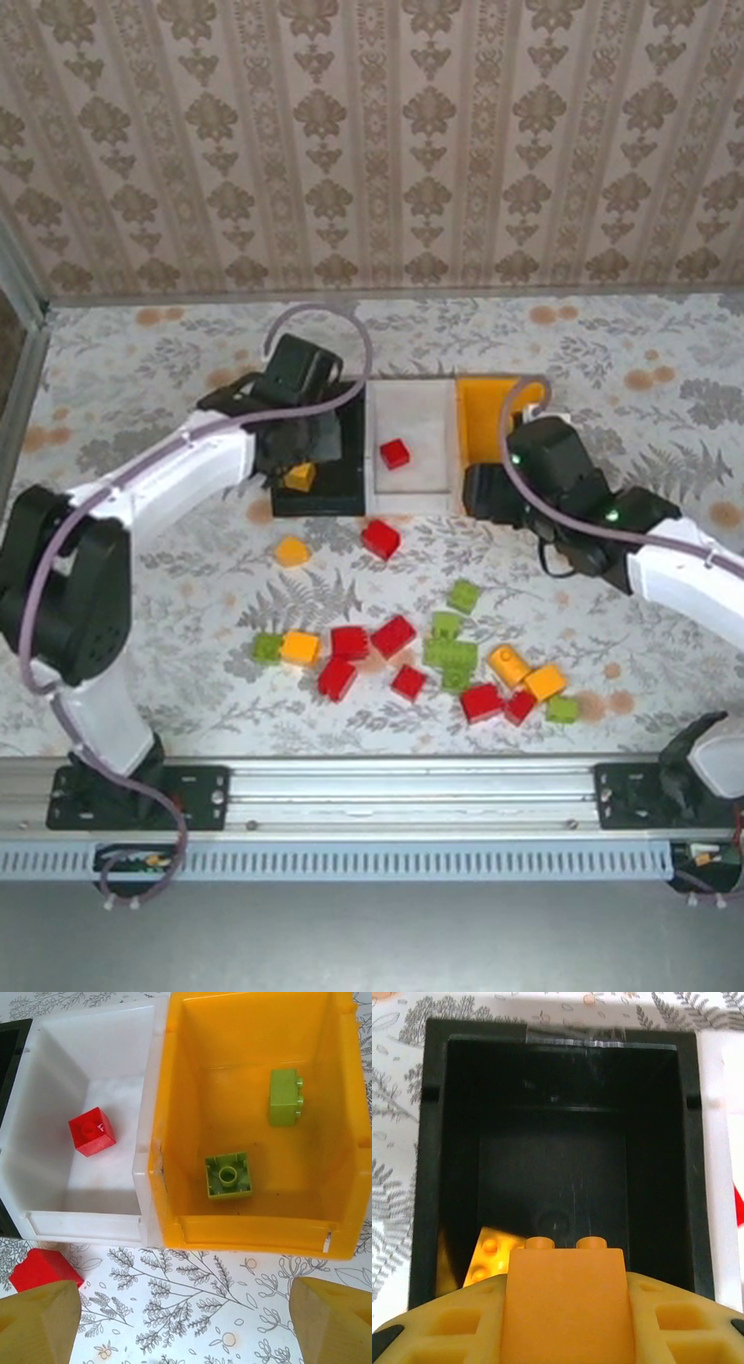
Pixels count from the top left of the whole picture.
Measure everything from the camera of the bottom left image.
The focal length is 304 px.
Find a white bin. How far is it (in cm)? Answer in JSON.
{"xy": [86, 1224], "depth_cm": 22.2}
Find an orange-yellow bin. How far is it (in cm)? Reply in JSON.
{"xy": [256, 1224], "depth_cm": 19.1}
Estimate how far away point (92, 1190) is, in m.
0.275
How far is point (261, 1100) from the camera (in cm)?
25.9
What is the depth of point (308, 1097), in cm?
25.0
